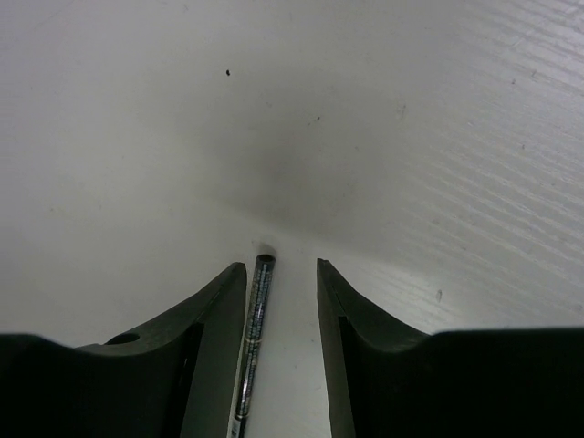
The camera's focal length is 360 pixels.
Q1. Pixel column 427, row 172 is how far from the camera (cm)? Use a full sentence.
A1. Relative to the camera, pixel column 427, row 172 sits at a depth of 14.5 centimeters.

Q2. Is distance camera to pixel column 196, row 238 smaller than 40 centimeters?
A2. Yes.

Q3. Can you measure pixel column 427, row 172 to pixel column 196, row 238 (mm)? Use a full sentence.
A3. Between pixel column 427, row 172 and pixel column 196, row 238, the distance is 120 millimeters.

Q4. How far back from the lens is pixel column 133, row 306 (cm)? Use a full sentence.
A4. From the viewpoint of this photo, pixel column 133, row 306 is 22.6 centimeters away.

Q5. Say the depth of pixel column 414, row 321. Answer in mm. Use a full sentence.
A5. Pixel column 414, row 321 is at a depth of 168 millimeters.

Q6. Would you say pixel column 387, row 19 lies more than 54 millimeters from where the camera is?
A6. Yes.

